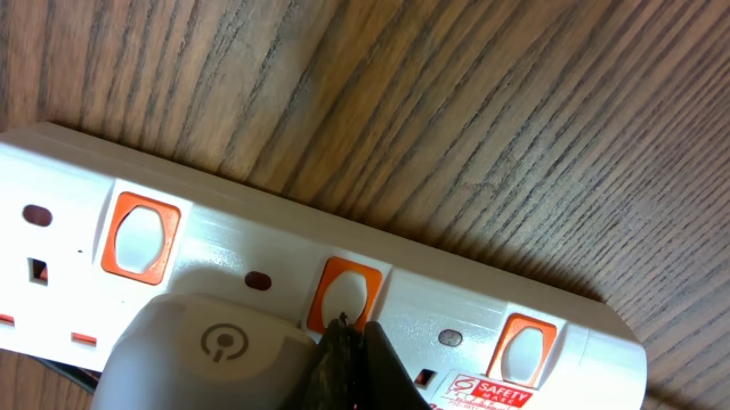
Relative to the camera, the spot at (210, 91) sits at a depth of 100 millimeters.
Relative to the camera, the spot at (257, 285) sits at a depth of 98 millimeters.
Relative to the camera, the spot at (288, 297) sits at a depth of 100 millimeters.
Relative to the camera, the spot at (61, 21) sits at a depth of 94 millimeters.
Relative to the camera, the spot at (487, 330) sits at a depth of 105 millimeters.
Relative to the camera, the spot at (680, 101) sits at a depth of 99 millimeters.
